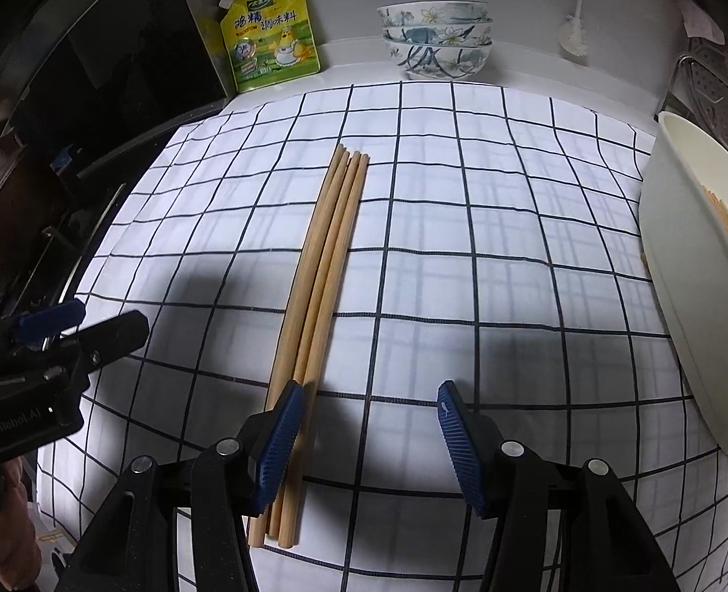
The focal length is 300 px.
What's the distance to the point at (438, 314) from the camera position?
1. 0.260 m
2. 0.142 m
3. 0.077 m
2
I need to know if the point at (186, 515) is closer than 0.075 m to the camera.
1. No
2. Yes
1
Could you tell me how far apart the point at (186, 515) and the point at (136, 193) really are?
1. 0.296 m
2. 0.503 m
1
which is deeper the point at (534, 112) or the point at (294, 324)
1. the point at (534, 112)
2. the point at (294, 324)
1
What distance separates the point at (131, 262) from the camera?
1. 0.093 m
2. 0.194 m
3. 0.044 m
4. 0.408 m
2
